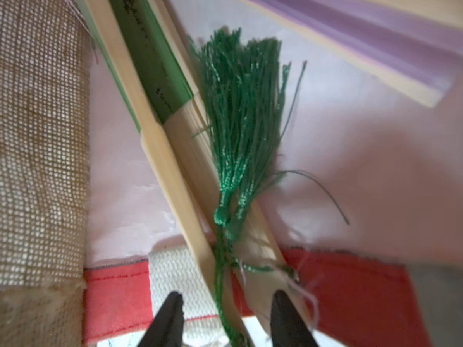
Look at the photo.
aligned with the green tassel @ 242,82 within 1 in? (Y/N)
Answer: N.
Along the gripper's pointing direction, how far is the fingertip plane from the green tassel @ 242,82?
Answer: Something like 6 cm.
